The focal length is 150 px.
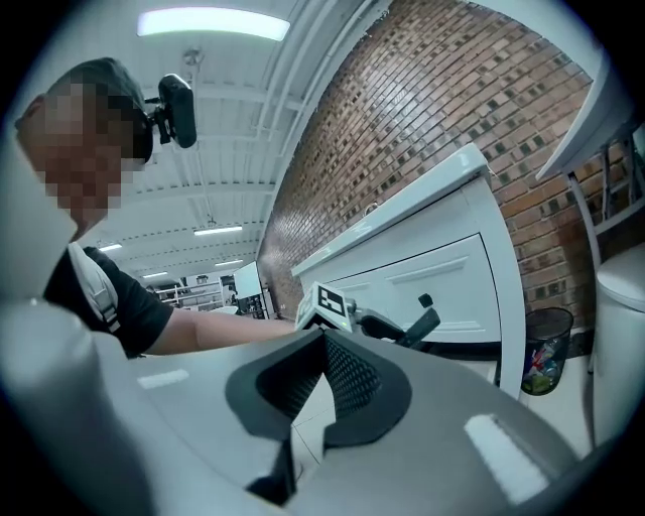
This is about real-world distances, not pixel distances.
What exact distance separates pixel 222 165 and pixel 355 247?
9.263 feet

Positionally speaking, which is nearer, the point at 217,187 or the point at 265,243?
the point at 217,187

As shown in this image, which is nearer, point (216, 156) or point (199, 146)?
point (199, 146)

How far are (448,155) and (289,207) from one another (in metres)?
2.156

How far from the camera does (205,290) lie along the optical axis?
12.128 ft

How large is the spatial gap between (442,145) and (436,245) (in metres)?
0.649

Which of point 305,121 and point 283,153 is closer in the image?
point 305,121

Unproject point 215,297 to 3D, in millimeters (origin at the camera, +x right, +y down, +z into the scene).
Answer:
(-3140, 1202, 3789)

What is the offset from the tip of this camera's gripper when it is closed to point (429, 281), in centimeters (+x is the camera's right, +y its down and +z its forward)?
(25.2, 0.6, 20.2)

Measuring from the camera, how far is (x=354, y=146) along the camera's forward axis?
1.010m

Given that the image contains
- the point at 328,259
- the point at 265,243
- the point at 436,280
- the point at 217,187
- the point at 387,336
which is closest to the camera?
the point at 387,336

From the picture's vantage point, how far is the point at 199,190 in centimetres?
226.0

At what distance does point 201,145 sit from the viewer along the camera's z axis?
1550 millimetres

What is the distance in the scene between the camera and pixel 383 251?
41.7 cm

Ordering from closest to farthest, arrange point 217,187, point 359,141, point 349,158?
1. point 359,141
2. point 349,158
3. point 217,187

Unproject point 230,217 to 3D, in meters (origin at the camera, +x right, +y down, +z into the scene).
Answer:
(-2.341, -0.983, 3.412)

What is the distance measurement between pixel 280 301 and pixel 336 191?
10.775ft

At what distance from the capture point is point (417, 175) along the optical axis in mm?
677

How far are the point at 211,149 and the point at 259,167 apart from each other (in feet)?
2.847

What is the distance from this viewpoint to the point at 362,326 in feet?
0.854

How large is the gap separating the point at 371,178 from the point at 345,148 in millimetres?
421

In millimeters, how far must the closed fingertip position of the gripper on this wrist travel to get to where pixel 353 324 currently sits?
175

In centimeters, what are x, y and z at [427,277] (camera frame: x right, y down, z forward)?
(24.1, 4.9, 31.2)

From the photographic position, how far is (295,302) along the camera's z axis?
2752mm

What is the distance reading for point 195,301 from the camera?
3567 mm

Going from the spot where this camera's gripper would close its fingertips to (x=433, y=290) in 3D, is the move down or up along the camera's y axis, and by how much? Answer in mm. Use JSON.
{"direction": "down", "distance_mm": 26}

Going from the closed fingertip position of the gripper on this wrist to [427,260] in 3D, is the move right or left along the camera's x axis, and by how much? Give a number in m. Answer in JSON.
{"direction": "right", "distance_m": 0.243}
